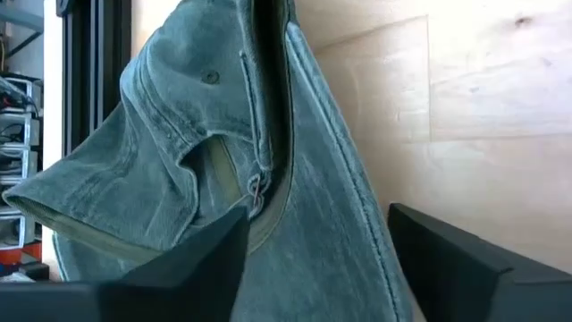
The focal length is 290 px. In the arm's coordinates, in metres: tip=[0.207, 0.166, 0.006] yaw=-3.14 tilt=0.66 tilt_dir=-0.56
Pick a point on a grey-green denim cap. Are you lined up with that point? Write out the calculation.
Grey-green denim cap: pixel (295, 179)
Spot straight below the gripper: (315, 214)
Error right in the image ≈ -0.006 m
Error up in the image ≈ 0.013 m
Image right, in the arm's axes = (cos(yaw), sin(yaw)) = (cos(-3.14), sin(-3.14)) = (-1.000, -0.002)
Image up, in the arm's axes = (-sin(yaw), cos(yaw)) = (0.002, -1.000)
Move = error right · image right + error up · image up = -0.006 · (-1.000, -0.002) + 0.013 · (0.002, -1.000) = (0.006, -0.013) m
New position = tip + move = (0.207, 0.166) + (0.006, -0.013) = (0.213, 0.153) m
Length of the move = √(0.006² + (-0.013)²) = 0.014 m
Lined up (within 0.02 m)? 0.014 < 0.02, so yes
